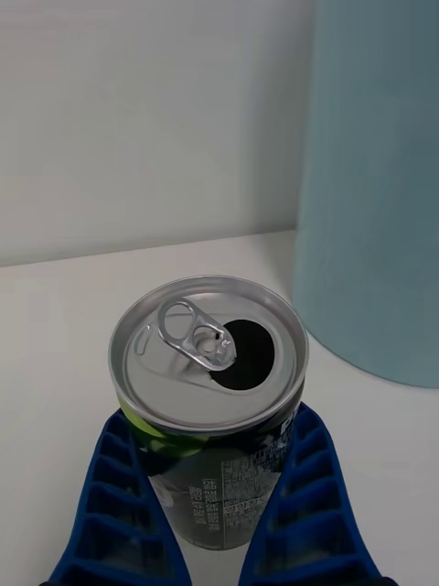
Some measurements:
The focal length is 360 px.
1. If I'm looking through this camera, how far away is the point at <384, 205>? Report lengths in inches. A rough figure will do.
It's roughly 6in from the lens.
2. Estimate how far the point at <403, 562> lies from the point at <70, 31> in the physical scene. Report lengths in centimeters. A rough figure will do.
Estimated: 31cm.
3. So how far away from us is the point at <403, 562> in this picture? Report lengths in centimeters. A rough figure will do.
Approximately 14cm.
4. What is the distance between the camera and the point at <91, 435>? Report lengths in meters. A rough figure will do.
It's about 0.19m away.
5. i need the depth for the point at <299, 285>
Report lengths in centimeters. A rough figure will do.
22cm, roughly.
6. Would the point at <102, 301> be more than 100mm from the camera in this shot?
Yes
